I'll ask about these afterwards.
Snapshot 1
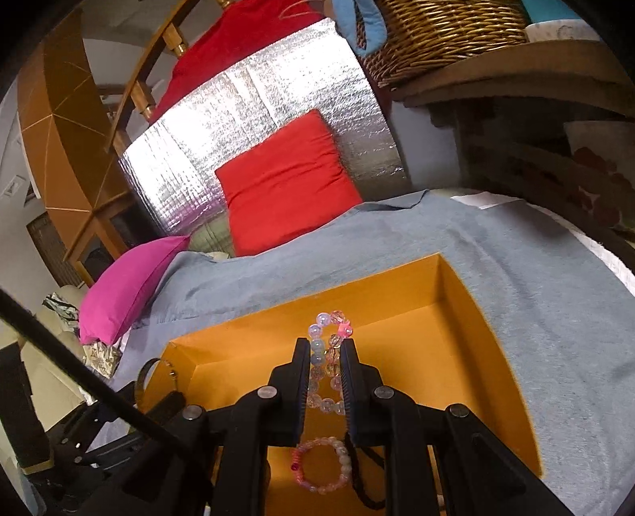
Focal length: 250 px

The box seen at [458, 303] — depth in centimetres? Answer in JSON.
{"value_cm": 18}
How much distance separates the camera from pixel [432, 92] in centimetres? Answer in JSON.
{"value_cm": 43}
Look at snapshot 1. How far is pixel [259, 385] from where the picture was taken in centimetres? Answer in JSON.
{"value_cm": 24}
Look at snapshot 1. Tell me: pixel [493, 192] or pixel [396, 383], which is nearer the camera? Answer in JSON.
{"value": "pixel [396, 383]"}
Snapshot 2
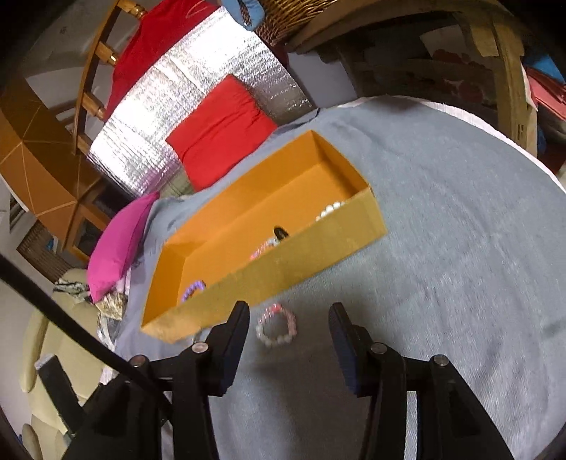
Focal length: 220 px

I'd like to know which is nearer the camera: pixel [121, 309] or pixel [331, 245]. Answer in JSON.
{"value": "pixel [331, 245]"}
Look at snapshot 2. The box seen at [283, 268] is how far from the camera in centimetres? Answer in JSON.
{"value_cm": 21}
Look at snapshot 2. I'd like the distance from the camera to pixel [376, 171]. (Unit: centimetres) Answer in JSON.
{"value_cm": 25}
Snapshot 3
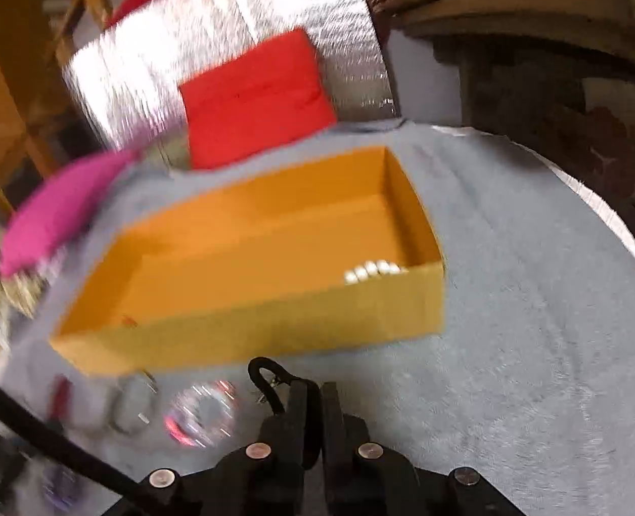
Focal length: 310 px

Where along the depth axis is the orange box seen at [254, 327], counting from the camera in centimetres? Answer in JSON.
{"value_cm": 19}
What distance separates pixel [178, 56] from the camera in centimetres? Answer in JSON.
{"value_cm": 75}
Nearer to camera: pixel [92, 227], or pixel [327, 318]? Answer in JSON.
{"value": "pixel [327, 318]"}
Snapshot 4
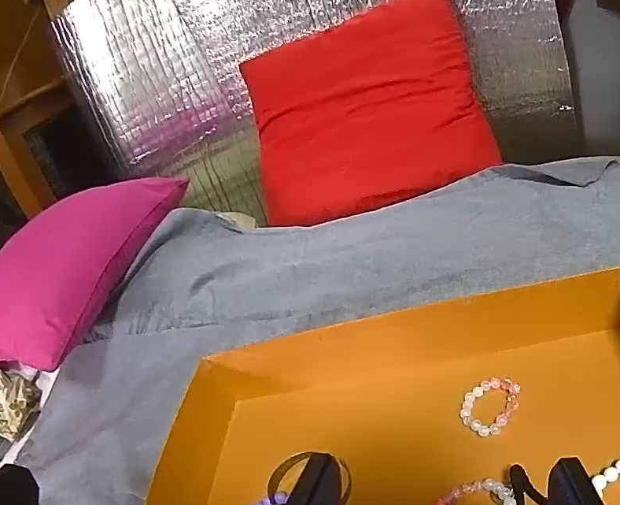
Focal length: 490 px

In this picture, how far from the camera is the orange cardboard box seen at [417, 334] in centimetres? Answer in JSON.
{"value_cm": 36}
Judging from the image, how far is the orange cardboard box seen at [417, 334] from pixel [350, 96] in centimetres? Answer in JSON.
{"value_cm": 56}
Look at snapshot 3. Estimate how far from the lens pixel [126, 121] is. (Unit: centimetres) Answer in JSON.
{"value_cm": 86}
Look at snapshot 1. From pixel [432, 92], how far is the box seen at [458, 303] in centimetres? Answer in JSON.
{"value_cm": 51}
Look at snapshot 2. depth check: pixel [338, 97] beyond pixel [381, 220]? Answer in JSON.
{"value": true}
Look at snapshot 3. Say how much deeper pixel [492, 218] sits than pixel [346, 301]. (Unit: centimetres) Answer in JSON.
{"value_cm": 9}
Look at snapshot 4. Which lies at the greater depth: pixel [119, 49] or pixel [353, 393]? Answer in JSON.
{"value": "pixel [119, 49]"}
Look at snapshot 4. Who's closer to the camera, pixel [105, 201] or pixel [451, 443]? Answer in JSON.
{"value": "pixel [451, 443]"}
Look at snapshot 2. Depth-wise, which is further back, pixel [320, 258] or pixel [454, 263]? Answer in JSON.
{"value": "pixel [320, 258]"}
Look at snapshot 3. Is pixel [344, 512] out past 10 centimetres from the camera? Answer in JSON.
{"value": false}
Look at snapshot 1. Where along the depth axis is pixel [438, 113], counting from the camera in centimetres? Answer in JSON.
{"value_cm": 67}
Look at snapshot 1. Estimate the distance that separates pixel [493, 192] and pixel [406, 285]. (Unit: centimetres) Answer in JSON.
{"value_cm": 74}
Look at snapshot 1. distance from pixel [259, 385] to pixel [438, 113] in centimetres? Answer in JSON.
{"value_cm": 92}
